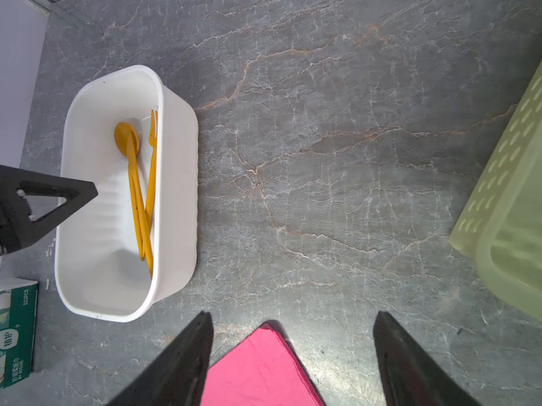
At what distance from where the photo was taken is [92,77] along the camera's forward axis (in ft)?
1.331

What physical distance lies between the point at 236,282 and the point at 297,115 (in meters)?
0.183

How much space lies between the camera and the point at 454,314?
0.170m

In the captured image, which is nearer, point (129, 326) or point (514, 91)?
point (514, 91)

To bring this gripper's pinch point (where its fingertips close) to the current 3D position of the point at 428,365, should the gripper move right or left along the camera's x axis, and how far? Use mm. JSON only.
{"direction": "right", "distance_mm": 37}

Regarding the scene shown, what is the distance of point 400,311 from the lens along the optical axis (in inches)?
7.37

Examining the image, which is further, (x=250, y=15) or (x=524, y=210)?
(x=250, y=15)

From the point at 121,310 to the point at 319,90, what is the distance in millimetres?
289

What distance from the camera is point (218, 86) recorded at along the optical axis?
0.288 metres

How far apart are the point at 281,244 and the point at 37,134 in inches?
20.92

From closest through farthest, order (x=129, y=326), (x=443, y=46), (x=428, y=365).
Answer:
(x=428, y=365) → (x=443, y=46) → (x=129, y=326)

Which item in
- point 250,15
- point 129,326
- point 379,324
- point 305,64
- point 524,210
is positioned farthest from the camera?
point 129,326

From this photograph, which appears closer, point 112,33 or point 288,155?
point 288,155

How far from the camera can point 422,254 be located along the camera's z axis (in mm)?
181

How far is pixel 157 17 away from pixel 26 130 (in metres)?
0.368

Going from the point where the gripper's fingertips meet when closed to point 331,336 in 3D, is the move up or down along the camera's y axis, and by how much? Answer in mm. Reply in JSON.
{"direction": "down", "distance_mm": 69}

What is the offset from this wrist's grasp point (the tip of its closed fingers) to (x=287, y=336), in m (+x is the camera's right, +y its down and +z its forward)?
(0.009, 0.076, 0.135)

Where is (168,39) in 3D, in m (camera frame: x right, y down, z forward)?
(-0.144, -0.218, 0.333)

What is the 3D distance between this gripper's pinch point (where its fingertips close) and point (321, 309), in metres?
0.136

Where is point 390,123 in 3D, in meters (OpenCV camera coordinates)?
(0.110, -0.068, 0.198)

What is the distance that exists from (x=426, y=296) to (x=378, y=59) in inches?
8.07

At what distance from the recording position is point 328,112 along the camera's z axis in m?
0.224

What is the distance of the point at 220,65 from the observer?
28.8cm

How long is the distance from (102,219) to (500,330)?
1.458ft

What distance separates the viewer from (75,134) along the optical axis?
31.2 centimetres

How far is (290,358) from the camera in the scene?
22.4 cm

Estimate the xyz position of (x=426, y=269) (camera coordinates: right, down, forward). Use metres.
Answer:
(0.130, 0.052, 0.180)
